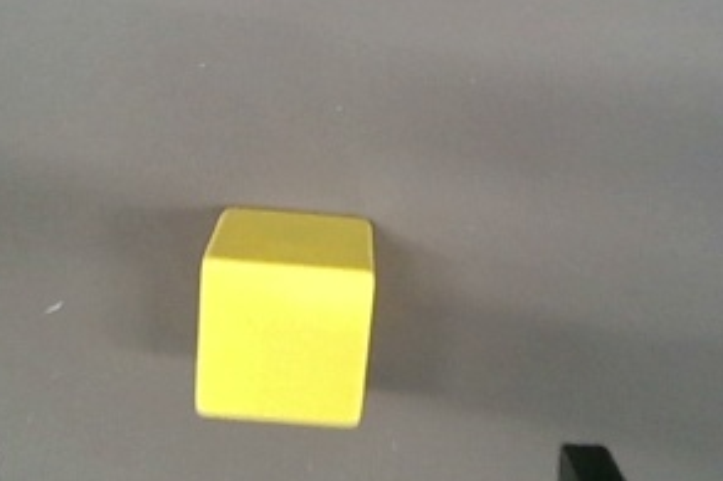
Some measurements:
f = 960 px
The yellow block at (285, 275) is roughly 48 millimetres across.
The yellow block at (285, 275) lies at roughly 274 millimetres from the camera.
